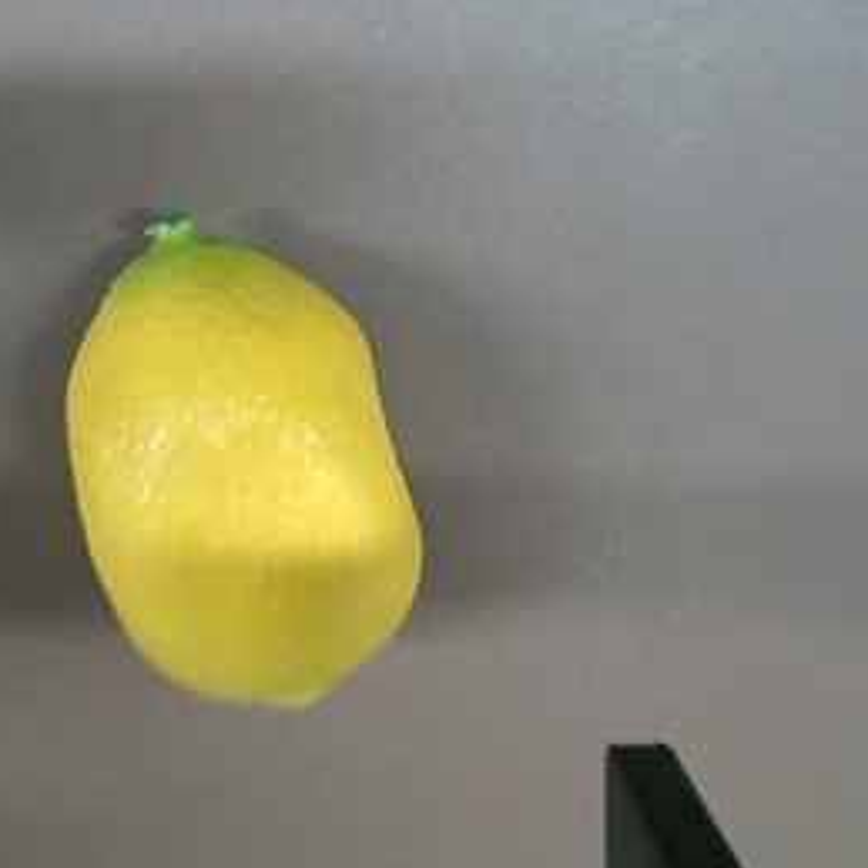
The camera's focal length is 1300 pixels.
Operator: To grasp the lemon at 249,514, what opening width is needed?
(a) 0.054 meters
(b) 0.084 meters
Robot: (a) 0.054 meters
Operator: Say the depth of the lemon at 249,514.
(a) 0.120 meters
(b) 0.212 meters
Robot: (b) 0.212 meters
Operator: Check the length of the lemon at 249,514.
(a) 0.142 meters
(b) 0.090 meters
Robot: (b) 0.090 meters
